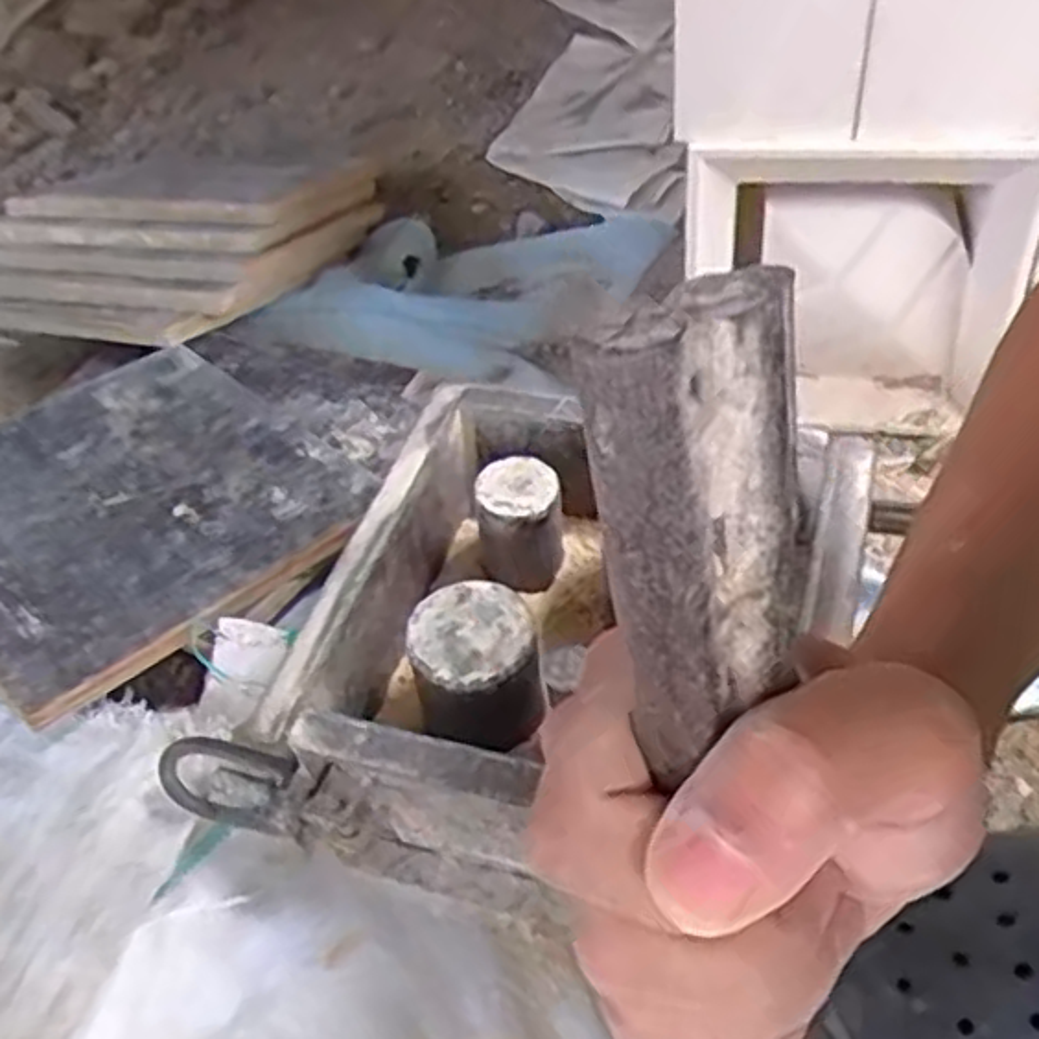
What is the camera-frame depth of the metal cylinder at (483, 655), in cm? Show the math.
Opposite edges: (481, 580), (482, 748)
Actual size parallel to the image plane ≈ 7.8 cm
Size in pixels = sqrt((482 - 481)^2 + (748 - 580)^2) = 168 px
Focal length ≈ 1050 px
Distance from the camera = focal length * actual size / size in pixels = 1050 * 7.8 / 168 = 48.8 cm
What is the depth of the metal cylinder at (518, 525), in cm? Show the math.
Opposite edges: (517, 455), (522, 593)
Actual size parallel to the image plane ≈ 7.3 cm
Size in pixels = sqrt((522 - 517)^2 + (593 - 455)^2) = 138 px
Distance from the camera = focal length * actual size / size in pixels = 1050 * 7.3 / 138 = 55.5 cm
